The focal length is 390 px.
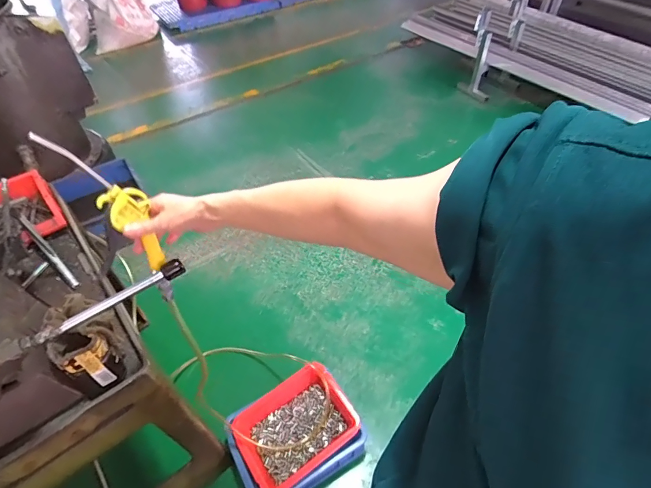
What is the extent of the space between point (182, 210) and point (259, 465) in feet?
2.871

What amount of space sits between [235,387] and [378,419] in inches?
19.59

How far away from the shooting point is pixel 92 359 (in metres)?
0.621

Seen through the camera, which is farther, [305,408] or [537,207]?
[305,408]

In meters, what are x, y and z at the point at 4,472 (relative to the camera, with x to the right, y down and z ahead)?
(-0.492, 0.350, 0.602)

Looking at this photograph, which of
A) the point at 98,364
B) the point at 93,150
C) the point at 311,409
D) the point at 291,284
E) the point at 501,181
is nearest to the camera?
the point at 501,181

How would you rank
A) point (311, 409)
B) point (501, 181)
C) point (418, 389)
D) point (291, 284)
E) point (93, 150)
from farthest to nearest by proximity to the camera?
point (93, 150) → point (291, 284) → point (418, 389) → point (311, 409) → point (501, 181)

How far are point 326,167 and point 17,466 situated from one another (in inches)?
74.76

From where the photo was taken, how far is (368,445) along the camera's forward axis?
1.267 meters

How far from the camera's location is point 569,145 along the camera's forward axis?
15.8 centimetres

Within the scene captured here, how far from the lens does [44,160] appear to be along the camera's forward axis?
1.869 meters

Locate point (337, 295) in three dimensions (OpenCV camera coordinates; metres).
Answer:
(0.050, 0.216, 1.662)

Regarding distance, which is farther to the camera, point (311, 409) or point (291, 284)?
point (291, 284)

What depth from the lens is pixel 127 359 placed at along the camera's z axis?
0.725m

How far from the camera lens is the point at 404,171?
85.12 inches

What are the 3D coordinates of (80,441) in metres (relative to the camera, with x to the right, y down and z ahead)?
(-0.416, 0.336, 0.668)

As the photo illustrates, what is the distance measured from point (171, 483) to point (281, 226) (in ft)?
3.004

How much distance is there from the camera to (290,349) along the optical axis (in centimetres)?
148.7

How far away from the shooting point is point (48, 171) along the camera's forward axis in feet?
6.246

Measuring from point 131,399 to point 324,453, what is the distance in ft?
2.005

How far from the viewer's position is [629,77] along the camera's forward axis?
2.210m

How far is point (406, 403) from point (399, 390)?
50 mm

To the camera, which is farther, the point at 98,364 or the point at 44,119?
the point at 44,119
